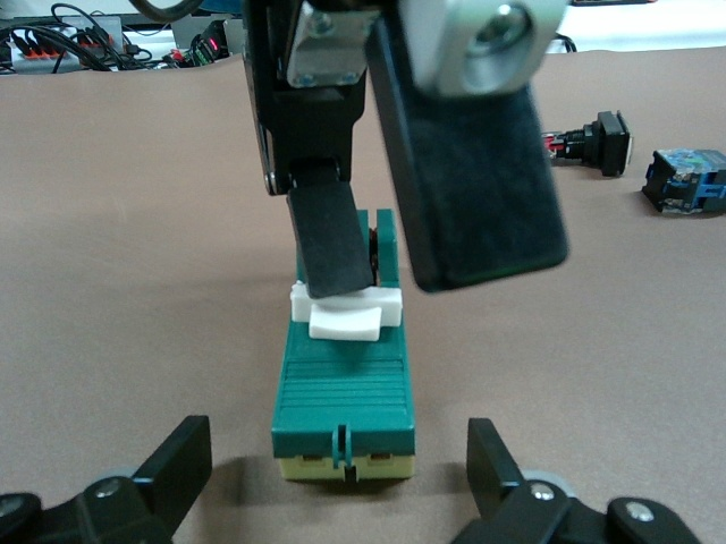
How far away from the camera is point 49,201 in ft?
1.034

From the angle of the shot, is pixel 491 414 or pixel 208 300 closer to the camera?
pixel 491 414

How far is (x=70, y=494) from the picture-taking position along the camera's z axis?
0.473 feet

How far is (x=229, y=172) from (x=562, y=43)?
2.161 feet

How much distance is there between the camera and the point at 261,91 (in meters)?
0.130

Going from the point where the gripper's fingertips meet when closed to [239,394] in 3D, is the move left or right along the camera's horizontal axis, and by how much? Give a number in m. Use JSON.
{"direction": "left", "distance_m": 0.040}

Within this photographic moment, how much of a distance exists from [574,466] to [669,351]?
79mm

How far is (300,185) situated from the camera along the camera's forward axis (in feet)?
0.495

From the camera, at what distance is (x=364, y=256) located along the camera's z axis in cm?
15.0

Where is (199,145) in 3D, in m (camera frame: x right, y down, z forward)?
(-0.151, -0.118, 0.394)

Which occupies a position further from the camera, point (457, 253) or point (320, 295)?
point (320, 295)

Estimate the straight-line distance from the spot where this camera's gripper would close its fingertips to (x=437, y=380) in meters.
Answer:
0.046

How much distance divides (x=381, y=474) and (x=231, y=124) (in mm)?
392

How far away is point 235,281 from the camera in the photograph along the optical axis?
0.234 meters

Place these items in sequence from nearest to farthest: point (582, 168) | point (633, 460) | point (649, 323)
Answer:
point (633, 460)
point (649, 323)
point (582, 168)

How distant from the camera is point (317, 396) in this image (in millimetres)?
138

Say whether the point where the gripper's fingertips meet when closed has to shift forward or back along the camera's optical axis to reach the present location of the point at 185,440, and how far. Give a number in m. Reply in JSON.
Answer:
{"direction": "back", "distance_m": 0.032}

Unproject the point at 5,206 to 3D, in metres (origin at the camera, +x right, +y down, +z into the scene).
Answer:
(-0.256, -0.050, 0.309)

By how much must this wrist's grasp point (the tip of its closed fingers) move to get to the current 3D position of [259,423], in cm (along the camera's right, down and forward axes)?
(-3.0, -0.7, 0.0)

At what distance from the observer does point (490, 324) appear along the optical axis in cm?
20.4

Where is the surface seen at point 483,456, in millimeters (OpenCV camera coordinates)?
(34, 53, 128)

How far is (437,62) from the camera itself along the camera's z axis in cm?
7.4

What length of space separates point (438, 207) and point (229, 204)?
250 mm

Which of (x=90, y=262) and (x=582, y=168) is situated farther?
(x=582, y=168)

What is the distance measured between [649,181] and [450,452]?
0.252m

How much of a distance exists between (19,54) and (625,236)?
836mm

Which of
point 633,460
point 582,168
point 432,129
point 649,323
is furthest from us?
point 582,168
